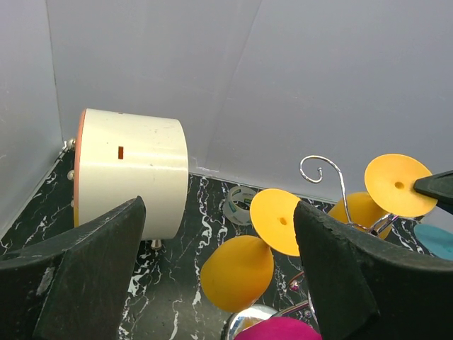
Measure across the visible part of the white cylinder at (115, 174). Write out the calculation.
Actual size ≈ 16.6 cm
Edges: (74, 169), (187, 183)
Apparent size = √((187 − 74)² + (183 − 169)²) = 114 px
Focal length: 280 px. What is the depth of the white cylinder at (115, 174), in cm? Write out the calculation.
Depth = focal length × actual size ÷ apparent size = 280 × 16.6 ÷ 114 = 40.8 cm
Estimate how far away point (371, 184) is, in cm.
29.8
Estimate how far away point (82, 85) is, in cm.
66.5
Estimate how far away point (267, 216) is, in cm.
26.7
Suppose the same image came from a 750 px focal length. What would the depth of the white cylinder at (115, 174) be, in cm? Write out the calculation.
Depth = focal length × actual size ÷ apparent size = 750 × 16.6 ÷ 114 = 109.2 cm
